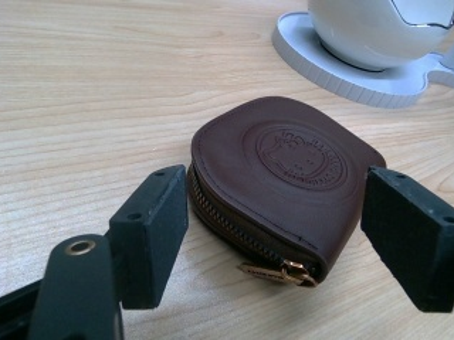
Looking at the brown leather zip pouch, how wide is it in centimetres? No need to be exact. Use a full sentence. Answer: Side to side, the width of the brown leather zip pouch is about 8 centimeters.
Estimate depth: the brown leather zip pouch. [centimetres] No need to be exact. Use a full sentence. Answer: From the lens, the brown leather zip pouch is about 15 centimeters away.
